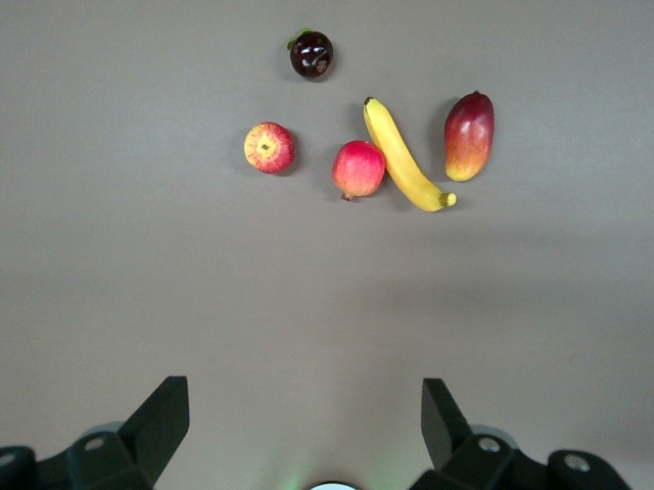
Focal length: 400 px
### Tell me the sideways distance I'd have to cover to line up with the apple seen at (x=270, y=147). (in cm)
left by 7.4 cm

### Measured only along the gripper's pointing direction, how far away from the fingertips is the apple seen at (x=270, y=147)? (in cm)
40.3 cm

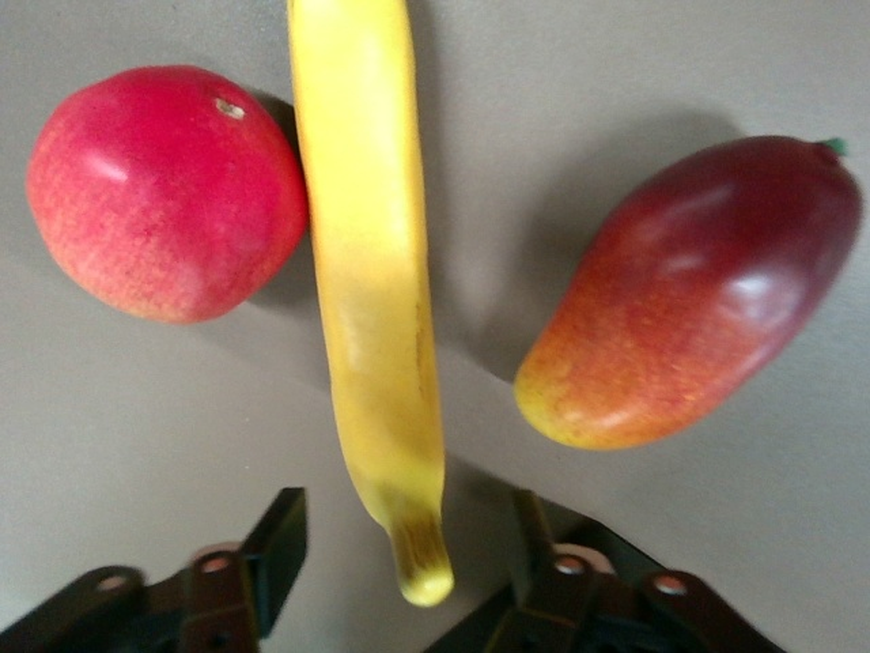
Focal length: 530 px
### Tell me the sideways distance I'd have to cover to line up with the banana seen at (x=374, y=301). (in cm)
left by 1.1 cm

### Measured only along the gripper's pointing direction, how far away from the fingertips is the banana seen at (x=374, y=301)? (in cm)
1.7 cm

